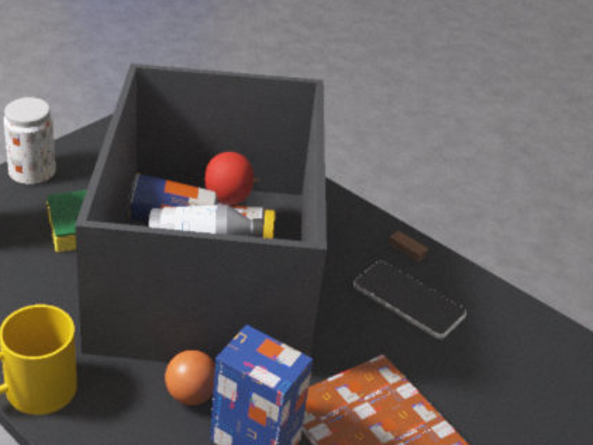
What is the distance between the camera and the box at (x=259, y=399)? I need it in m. 1.031 m.
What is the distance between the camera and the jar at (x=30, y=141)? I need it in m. 1.414 m.
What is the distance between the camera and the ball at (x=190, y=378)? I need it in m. 1.120 m.
